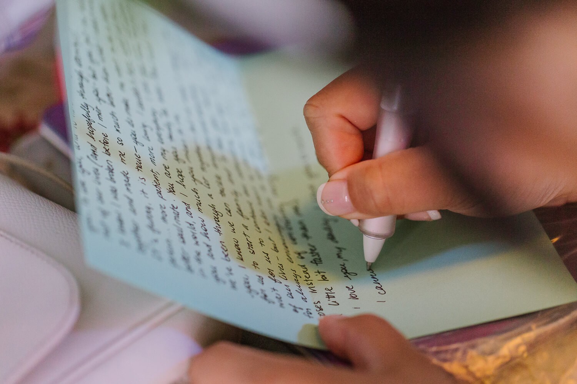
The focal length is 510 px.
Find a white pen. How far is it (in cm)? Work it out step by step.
Location: (386, 144)
Edge pixels: (369, 268), (398, 86)
Apparent size = sqrt((398 - 369)^2 + (268 - 86)^2) = 184 px
Physical size ≈ 6.0 cm
Distance from the camera = focal length * physical size / apparent size = 510 * 6.0 / 184 = 16.6 cm
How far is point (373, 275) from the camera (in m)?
0.17
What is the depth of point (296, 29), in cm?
23.4
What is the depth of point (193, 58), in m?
0.23
